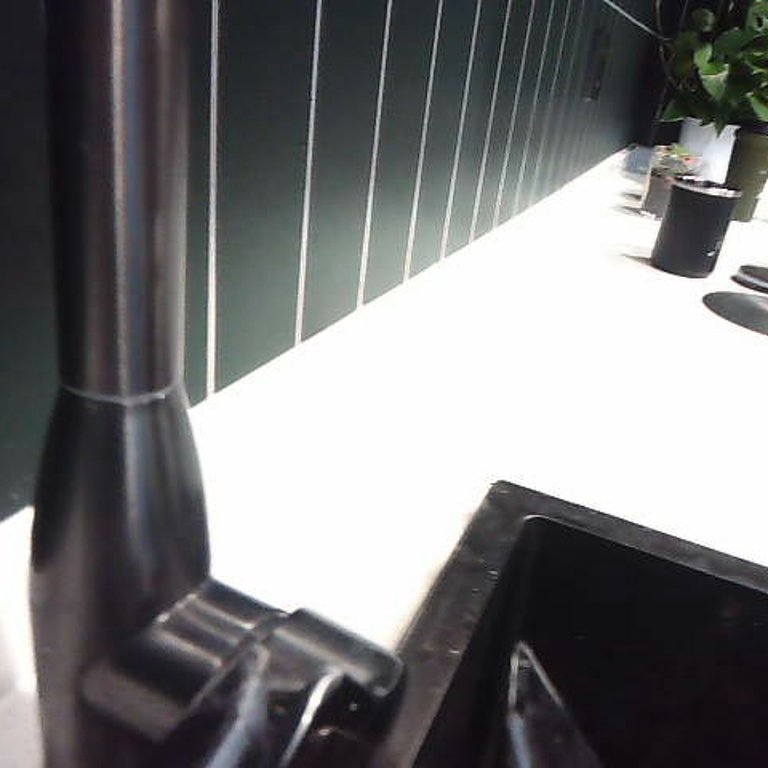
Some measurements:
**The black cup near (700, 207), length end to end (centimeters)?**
10.9 cm

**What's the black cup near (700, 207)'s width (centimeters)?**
7.4 cm

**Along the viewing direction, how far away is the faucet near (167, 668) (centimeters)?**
16.7 cm

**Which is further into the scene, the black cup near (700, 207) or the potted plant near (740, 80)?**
The potted plant

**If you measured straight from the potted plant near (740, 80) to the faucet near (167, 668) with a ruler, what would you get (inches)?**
61.7 in

